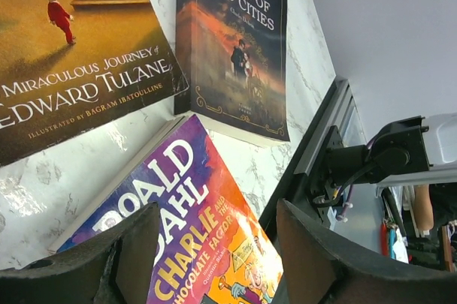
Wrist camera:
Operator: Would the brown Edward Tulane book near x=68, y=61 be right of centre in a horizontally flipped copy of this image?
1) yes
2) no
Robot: 1) yes
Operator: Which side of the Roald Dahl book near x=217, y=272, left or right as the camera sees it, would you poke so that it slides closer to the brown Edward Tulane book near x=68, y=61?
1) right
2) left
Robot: 1) right
